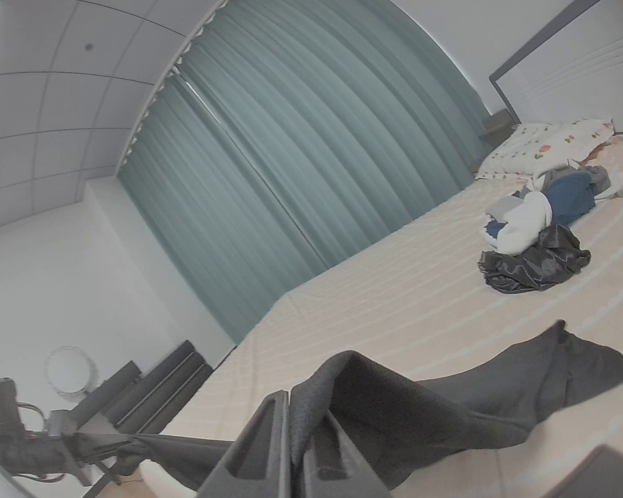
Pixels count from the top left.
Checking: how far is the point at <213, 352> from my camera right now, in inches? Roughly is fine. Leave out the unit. 91
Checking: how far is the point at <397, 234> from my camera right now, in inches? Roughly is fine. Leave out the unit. 50
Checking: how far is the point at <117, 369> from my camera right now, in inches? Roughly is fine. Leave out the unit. 61
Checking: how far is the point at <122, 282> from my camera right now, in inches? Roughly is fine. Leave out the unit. 81
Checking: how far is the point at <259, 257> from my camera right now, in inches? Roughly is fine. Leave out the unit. 82
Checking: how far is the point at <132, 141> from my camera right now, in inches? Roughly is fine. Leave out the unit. 84
